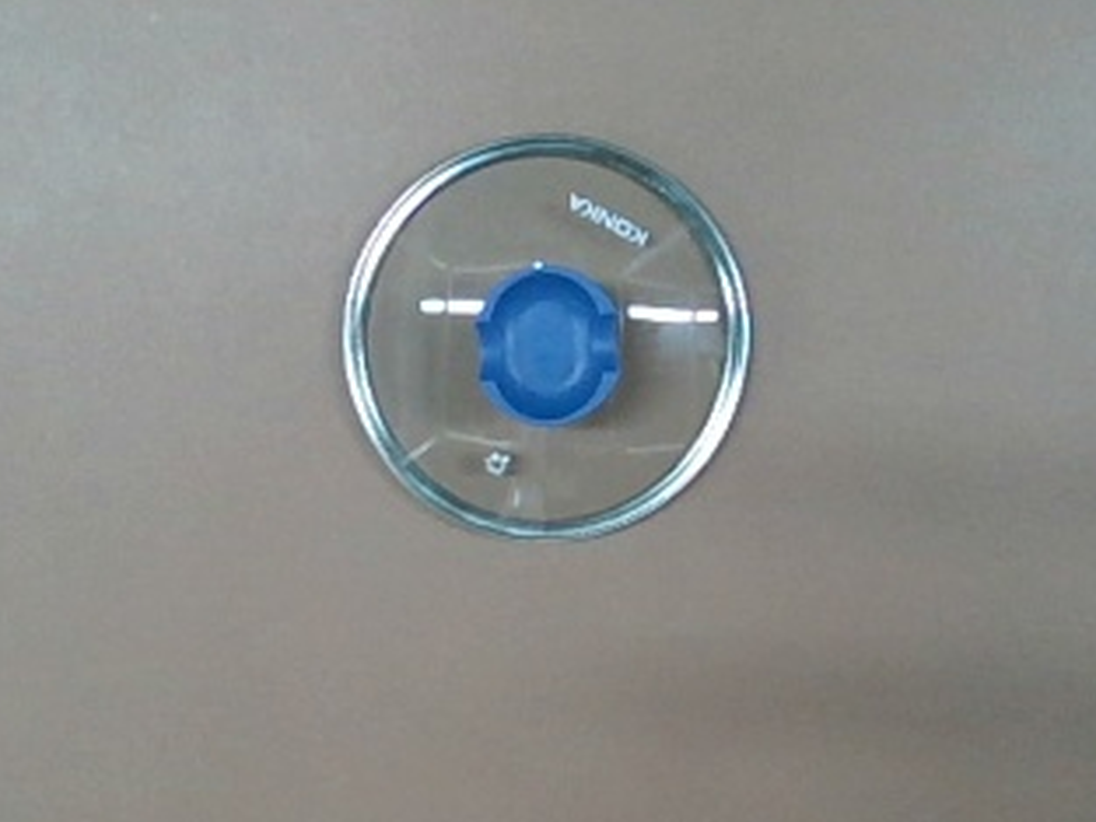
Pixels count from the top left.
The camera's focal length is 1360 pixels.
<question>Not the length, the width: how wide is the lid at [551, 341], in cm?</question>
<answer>Roughly 17.3 centimeters</answer>
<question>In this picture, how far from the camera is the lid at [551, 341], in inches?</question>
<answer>Roughly 20.9 inches</answer>
